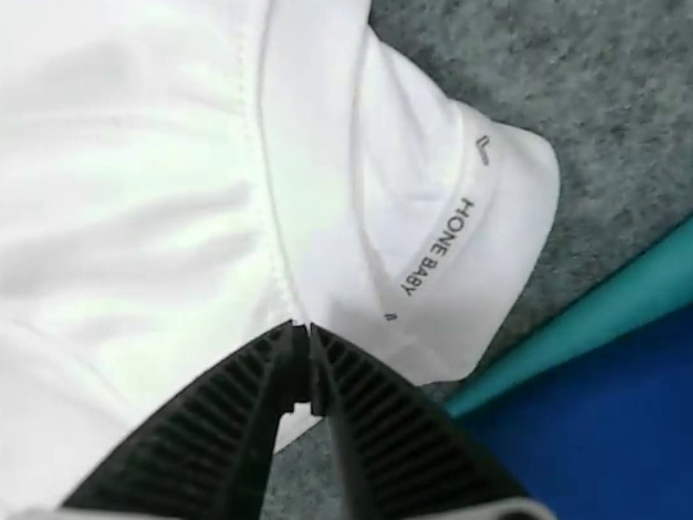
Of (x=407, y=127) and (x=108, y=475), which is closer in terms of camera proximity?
(x=108, y=475)

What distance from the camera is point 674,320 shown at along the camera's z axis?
128mm

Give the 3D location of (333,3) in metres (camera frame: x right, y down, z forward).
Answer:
(-0.003, -0.050, 0.115)

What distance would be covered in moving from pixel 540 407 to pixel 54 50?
0.131 m

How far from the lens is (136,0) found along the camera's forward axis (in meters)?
0.116

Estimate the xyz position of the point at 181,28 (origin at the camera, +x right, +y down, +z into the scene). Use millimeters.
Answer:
(-33, -46, 118)

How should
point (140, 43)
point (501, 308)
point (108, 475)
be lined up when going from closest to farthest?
point (108, 475)
point (140, 43)
point (501, 308)

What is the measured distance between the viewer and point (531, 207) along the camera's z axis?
13.0 centimetres

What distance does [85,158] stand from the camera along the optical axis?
131 millimetres

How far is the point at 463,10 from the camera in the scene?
0.383 feet

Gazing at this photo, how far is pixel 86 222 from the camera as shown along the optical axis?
136mm

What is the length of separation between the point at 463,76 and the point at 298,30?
1.40 inches

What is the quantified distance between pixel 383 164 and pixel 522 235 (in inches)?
1.40

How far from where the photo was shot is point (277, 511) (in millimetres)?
192

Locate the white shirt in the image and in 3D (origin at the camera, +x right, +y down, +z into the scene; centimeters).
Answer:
(109,194), at (-5.4, -1.5, 13.3)

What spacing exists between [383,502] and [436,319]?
0.205ft

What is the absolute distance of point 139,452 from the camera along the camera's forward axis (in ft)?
0.299

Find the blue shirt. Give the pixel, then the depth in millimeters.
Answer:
(641, 470), 130 millimeters

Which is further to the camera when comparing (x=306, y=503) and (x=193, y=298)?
(x=306, y=503)
